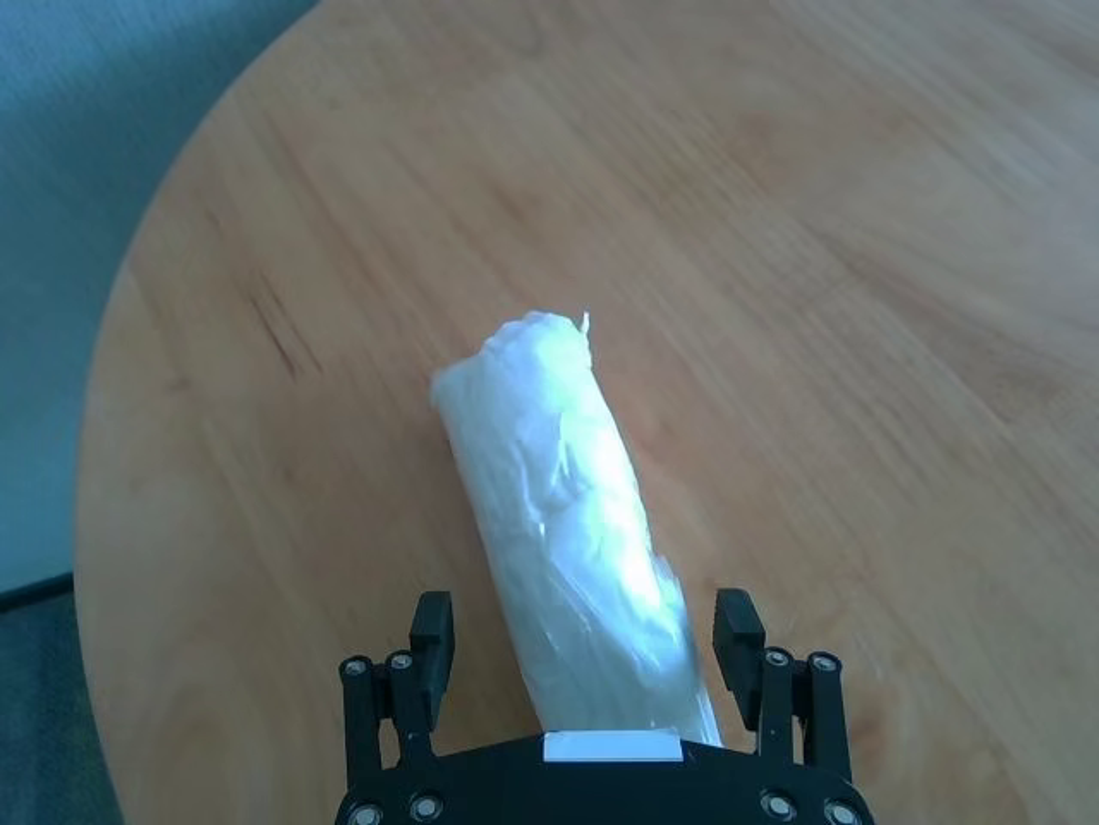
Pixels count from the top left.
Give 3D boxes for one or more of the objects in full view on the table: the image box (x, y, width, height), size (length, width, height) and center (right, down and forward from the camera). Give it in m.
- white plastic bag roll: [431, 313, 289, 431]; [0.117, 0.044, 0.045]; [0.004, 0.033, 0.185] m

